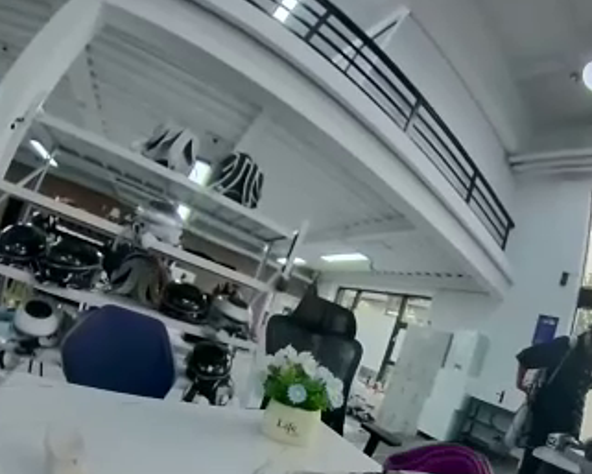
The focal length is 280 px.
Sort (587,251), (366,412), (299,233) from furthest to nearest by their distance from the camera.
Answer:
1. (366,412)
2. (587,251)
3. (299,233)

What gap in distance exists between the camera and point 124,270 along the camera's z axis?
6.125 feet

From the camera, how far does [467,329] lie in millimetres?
3477

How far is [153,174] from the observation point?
6.315 ft

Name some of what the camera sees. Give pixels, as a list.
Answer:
- person (568,380)

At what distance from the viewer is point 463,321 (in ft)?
11.80

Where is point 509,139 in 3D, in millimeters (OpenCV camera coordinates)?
(3213, -1833, 3772)

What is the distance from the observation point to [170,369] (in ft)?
3.41

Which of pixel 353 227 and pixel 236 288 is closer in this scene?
pixel 236 288

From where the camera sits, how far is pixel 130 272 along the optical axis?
1.87 metres

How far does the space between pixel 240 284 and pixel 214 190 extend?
0.68 meters

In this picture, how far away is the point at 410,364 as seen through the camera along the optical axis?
3.65 meters

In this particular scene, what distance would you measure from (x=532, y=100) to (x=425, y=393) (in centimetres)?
498.6

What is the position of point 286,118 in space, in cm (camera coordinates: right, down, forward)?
(-9.5, -91.6, 228.4)

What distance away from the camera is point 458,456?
0.378 feet

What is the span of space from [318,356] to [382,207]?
101.72 inches

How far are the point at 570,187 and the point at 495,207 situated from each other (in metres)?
1.33

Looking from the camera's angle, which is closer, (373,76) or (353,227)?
(373,76)
